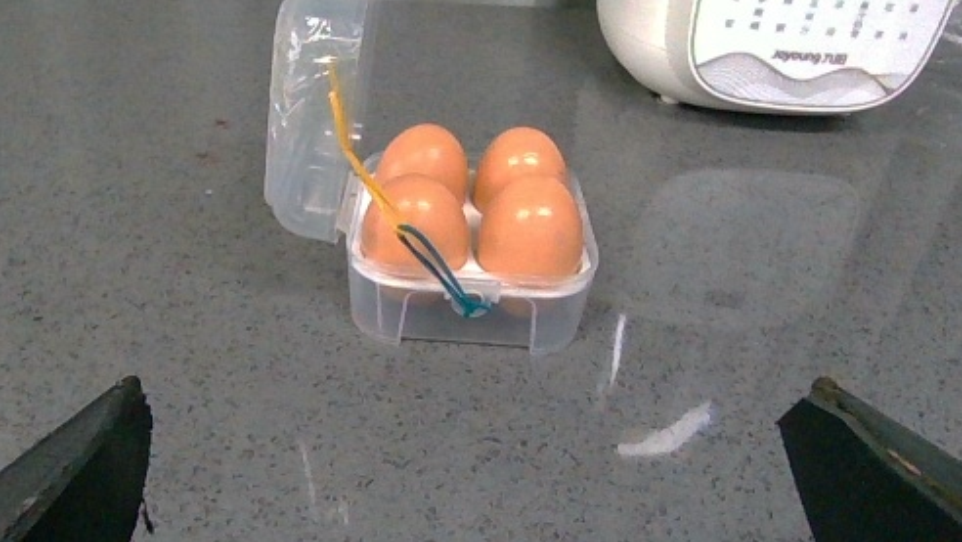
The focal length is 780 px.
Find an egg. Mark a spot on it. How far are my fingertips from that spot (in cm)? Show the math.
Where the fingertips would meet: pixel (466, 407), depth ≈ 10.2 cm
Egg: pixel (530, 222), depth ≈ 29.3 cm
Ahead = object depth - fingertip depth = 29.3 - 10.2 = 19.1 cm
Right of the fingertips ≈ 4.1 cm
Down from the fingertips ≈ -2.9 cm
Total distance = √(ahead² + right² + down²) = √(19.1² + 4.1² + (-2.9)²) = 19.7 cm
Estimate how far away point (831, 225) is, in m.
0.408
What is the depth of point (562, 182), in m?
0.319
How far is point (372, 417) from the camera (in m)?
0.277
